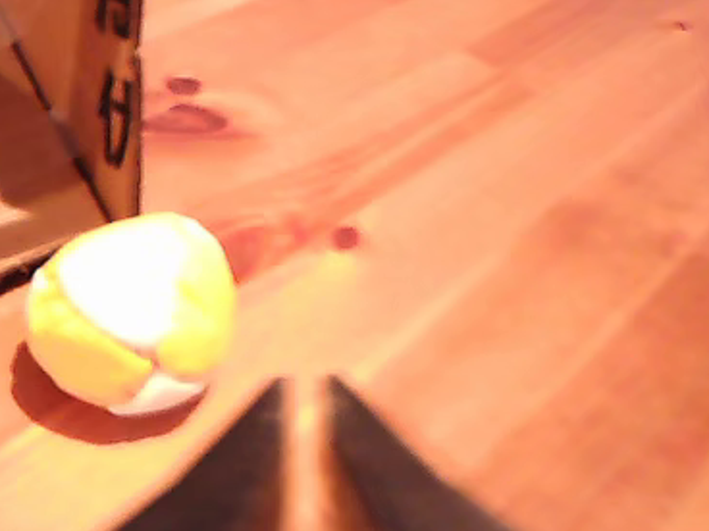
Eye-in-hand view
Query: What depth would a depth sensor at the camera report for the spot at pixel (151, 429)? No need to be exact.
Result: about 24 centimetres
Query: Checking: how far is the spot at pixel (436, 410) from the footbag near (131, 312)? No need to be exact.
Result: about 10 centimetres
